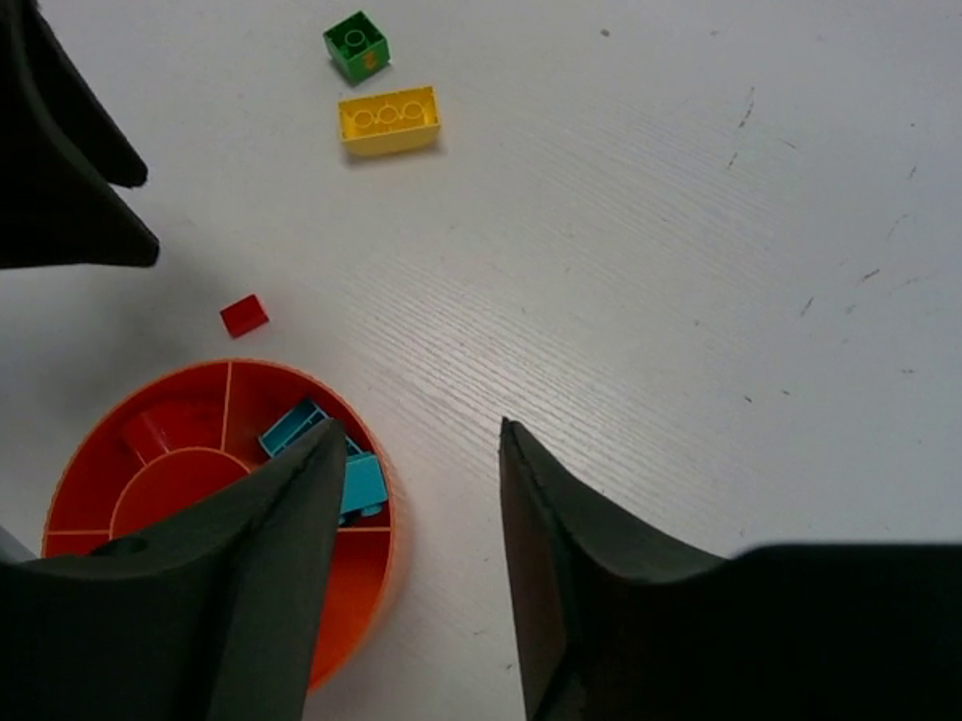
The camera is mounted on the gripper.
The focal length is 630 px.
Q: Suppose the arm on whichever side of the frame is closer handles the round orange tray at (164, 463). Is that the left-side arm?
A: yes
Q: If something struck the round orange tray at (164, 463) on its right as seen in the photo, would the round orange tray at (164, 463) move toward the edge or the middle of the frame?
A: the edge
